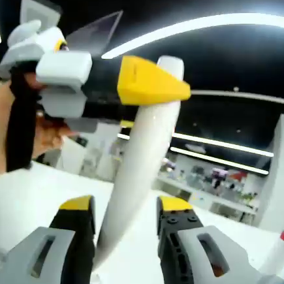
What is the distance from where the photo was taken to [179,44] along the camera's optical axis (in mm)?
1825

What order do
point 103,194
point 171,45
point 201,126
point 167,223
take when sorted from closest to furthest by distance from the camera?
1. point 167,223
2. point 103,194
3. point 171,45
4. point 201,126

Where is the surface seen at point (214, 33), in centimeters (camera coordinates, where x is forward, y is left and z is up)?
(131.3, -109.6, 151.8)

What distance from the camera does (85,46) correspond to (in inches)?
23.30

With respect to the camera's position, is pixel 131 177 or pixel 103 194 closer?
pixel 131 177

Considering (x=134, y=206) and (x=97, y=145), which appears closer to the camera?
(x=134, y=206)

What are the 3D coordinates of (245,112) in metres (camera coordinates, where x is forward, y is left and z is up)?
(2.456, -2.388, 0.626)

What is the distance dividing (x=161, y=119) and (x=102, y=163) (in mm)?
3586

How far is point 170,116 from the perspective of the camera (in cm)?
8.2

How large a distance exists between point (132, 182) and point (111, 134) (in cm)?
460.7

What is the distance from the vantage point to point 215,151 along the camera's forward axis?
467.2cm

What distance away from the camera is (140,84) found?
7.6cm

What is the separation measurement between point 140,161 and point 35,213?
0.232 meters

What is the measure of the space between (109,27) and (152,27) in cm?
164.3

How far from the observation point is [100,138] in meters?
4.414

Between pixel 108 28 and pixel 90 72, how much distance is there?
722mm

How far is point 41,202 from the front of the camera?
0.688ft

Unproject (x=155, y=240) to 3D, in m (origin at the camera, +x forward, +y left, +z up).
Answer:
(0.263, -0.036, -0.227)

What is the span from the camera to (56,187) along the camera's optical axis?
0.322m

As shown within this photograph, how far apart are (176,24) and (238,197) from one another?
12.810 ft

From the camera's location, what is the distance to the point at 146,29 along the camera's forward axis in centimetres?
168.9

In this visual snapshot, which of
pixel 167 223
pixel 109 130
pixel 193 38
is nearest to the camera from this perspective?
pixel 167 223

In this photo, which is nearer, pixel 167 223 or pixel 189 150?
pixel 167 223
